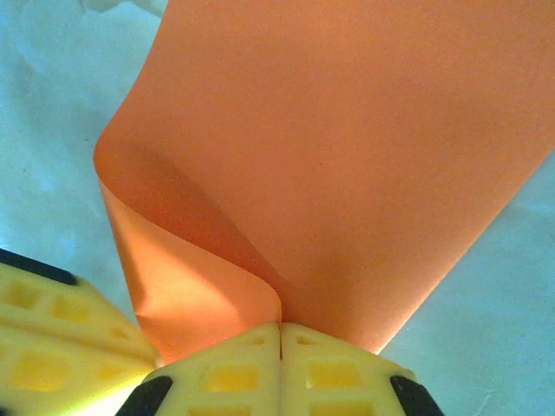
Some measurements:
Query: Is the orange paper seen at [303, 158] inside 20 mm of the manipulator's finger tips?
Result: nope
